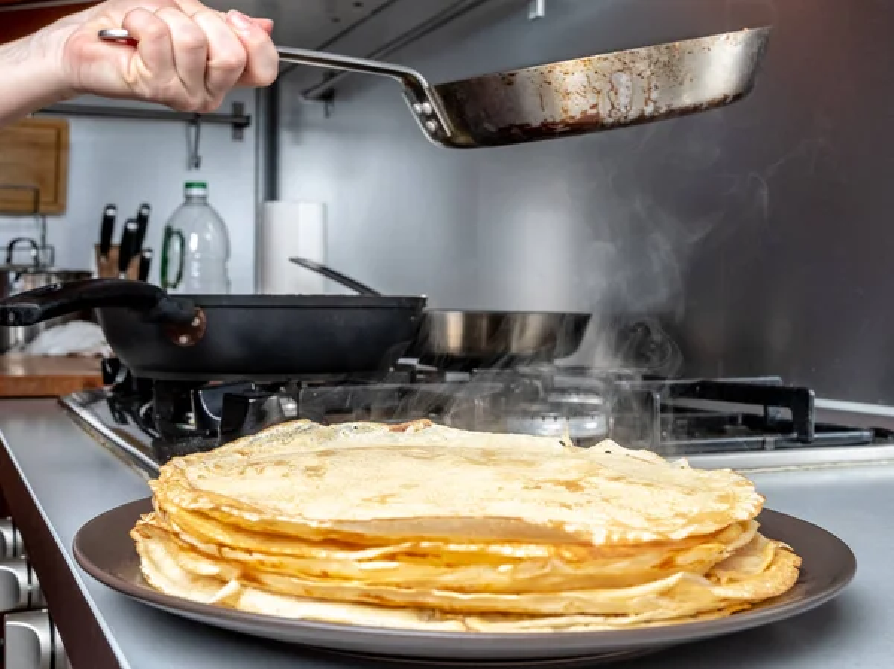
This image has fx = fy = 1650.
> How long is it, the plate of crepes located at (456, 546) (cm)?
approximately 27.6 centimetres
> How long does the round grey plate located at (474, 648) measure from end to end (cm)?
approximately 26.1 centimetres
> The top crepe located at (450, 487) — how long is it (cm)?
approximately 23.1 centimetres
